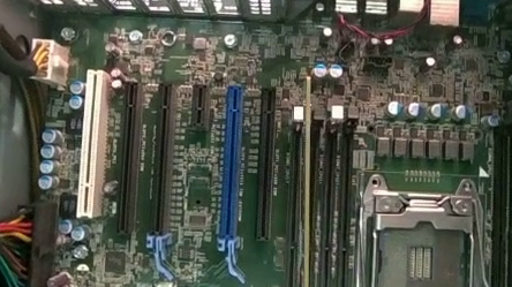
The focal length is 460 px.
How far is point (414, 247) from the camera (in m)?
0.27
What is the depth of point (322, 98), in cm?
27.9
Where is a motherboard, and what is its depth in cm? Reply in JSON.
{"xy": [242, 168], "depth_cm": 27.5}
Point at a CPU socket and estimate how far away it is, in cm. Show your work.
Location: (421, 284)
Endpoints: (355, 258), (483, 265)
Size in the image = √((483 - 355)² + (265 - 258)²) = 128 px
True size ≈ 7.8 cm
Depth = focal length · true size / size in the image = 460 · 7.8 / 128 = 28.0 cm
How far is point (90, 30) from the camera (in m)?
0.28
